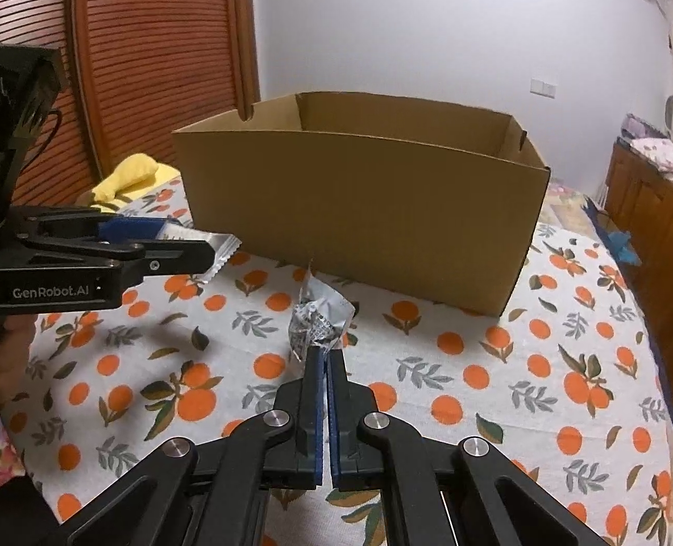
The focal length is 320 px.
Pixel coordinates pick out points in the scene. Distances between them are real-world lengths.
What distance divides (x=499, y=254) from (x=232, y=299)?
204 millimetres

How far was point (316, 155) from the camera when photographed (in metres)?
0.204

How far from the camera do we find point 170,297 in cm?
25.1

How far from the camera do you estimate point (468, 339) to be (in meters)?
0.213

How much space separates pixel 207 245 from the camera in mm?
162

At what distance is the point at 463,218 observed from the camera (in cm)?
19.1

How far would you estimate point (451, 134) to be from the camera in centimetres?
36.2

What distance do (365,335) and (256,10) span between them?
8.176ft

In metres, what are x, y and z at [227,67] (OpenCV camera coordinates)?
(-0.428, -0.830, 1.043)

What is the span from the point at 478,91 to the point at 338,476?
6.994 feet

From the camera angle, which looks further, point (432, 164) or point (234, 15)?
point (234, 15)

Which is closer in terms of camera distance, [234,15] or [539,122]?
[234,15]

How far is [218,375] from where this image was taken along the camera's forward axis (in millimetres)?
192

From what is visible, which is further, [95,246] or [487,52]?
[487,52]

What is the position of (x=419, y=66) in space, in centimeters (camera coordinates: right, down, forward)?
(53.4, -128.4, 165.1)

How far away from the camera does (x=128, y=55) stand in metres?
0.624

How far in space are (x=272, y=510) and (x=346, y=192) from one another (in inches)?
7.86

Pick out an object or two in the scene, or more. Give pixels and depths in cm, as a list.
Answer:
- silver packet (320, 322): 14.1 cm
